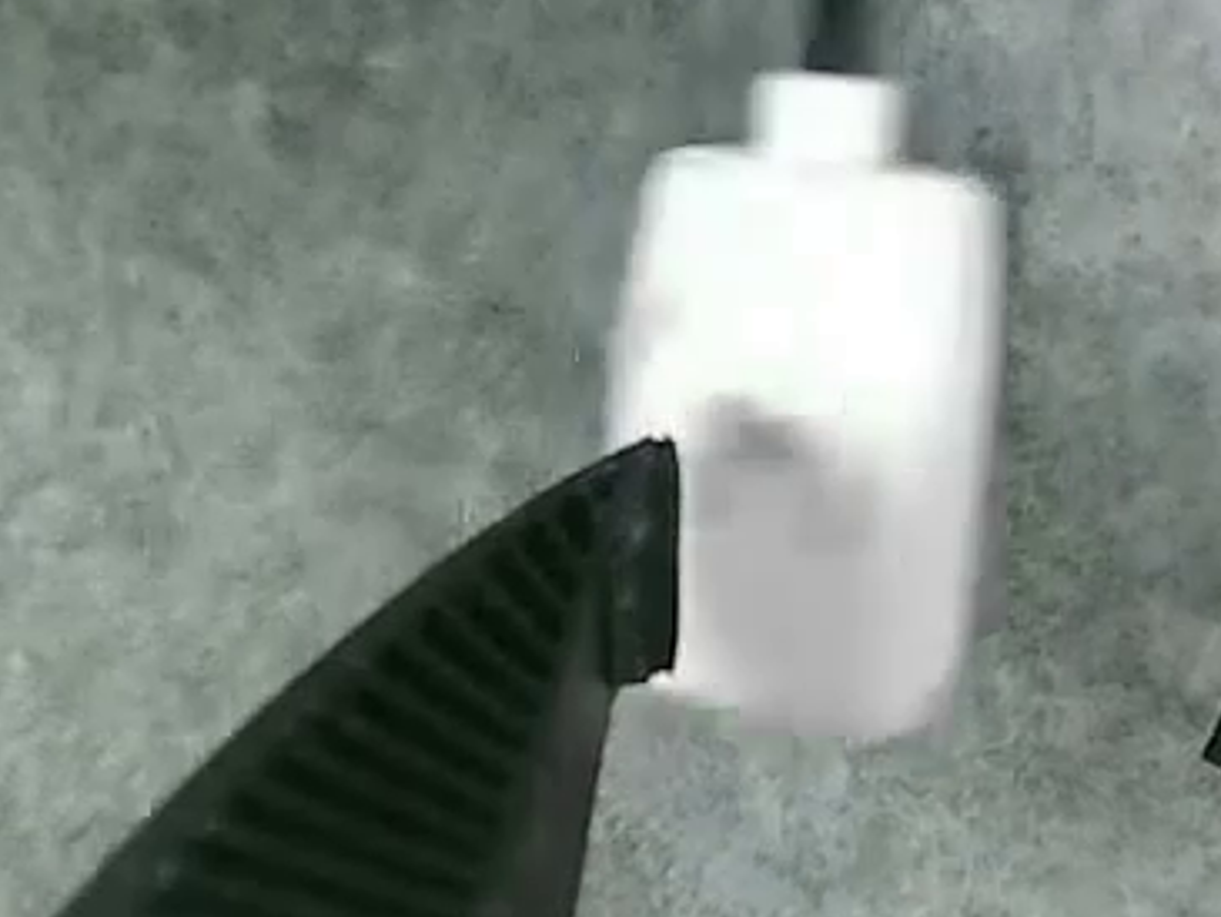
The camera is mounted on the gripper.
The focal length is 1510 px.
Looking at this picture, how long is the white connector at (811, 296) (cm)? Just the number.

6.5

check: width of the white connector at (811, 296) < 1.8 centimetres? True or false?

false

How far from the camera would you say the white connector at (811, 296) is (cm)? Just the number.

14.3

